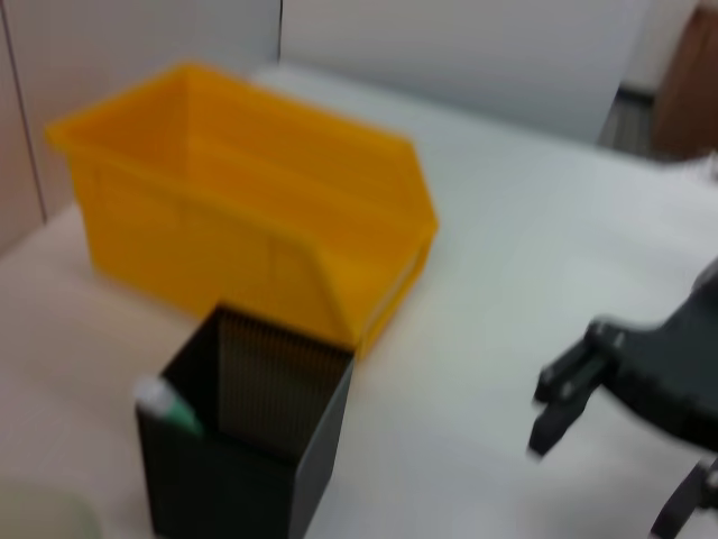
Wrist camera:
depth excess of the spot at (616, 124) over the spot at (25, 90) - 192 cm
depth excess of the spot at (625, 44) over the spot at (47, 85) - 27 cm
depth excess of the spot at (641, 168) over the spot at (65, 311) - 25 cm
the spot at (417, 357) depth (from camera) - 46 cm
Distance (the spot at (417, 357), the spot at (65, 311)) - 24 cm
